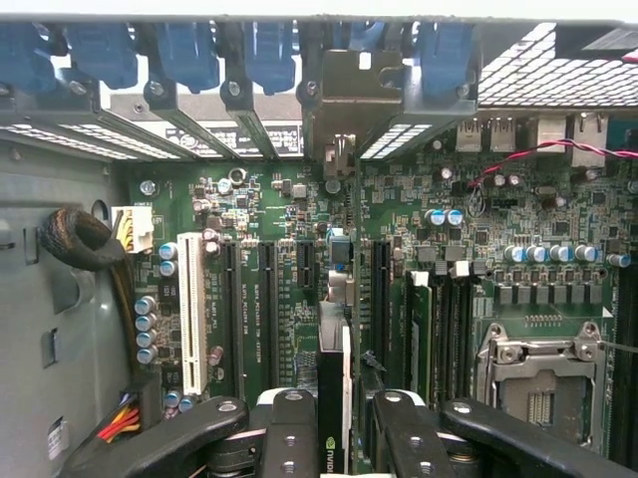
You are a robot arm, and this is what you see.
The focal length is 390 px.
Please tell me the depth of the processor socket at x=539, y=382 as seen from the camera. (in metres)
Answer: 0.224 metres or so.
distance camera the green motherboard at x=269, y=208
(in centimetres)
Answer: I'd say 21.5 centimetres.
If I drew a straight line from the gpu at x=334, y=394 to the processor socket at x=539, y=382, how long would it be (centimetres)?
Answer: It's about 16.3 centimetres.
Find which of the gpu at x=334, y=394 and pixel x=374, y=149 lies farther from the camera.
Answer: I think pixel x=374, y=149.
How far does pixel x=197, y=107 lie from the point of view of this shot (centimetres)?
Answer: Close to 10.9 centimetres.
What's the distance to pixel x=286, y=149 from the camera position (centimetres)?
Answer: Pixel x=286, y=149 sits about 20.3 centimetres away.
